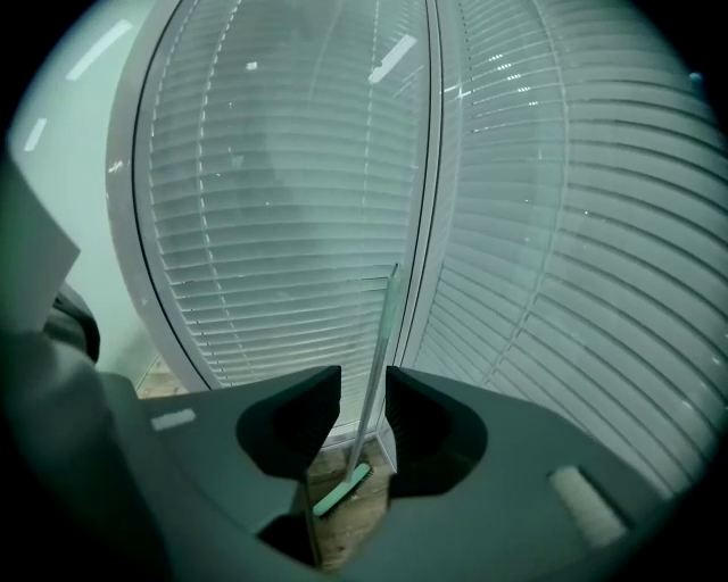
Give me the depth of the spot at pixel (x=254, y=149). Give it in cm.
16.8 centimetres
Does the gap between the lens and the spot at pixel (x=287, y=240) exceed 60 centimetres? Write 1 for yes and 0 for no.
0
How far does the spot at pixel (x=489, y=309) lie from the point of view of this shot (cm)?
22.3 centimetres
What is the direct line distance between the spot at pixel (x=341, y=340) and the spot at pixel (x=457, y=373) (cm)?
24.7 centimetres
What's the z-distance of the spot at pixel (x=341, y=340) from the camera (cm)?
36.8 centimetres
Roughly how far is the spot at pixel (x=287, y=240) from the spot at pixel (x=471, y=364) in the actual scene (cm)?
36.4 centimetres
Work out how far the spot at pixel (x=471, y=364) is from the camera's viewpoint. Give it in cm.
25.5 centimetres
